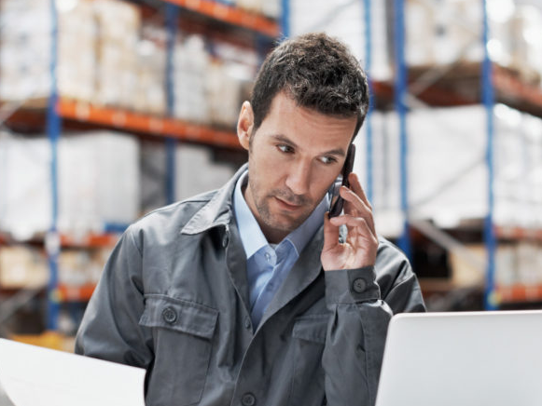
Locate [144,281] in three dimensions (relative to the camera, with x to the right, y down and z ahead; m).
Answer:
(-0.25, 0.15, 1.81)

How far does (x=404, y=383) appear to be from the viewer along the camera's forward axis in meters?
1.19

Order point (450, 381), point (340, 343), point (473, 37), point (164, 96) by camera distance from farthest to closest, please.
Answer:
point (164, 96), point (473, 37), point (340, 343), point (450, 381)

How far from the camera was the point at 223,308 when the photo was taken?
5.81 ft

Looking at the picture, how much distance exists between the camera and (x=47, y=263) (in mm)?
7086

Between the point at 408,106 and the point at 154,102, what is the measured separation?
221 cm

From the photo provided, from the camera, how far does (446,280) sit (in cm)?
631

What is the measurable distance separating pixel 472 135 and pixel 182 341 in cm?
438

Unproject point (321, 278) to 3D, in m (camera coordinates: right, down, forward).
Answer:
(0.10, 0.15, 1.81)

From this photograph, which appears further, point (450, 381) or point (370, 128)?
point (370, 128)

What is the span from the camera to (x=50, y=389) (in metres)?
1.28

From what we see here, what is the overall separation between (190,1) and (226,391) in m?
6.12

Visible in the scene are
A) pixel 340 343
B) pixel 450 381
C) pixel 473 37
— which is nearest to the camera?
pixel 450 381

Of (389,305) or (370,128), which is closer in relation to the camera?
(389,305)

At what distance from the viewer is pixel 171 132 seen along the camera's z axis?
7348 millimetres

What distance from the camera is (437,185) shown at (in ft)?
19.6

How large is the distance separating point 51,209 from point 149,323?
4.82 metres

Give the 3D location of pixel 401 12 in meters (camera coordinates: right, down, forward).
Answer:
(0.86, -1.26, 6.15)

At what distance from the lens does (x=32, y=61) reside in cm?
663

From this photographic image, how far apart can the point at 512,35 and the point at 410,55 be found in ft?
2.62

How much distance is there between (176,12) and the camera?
7.87 meters

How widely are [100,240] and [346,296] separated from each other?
521 centimetres

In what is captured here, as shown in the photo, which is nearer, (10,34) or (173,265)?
(173,265)
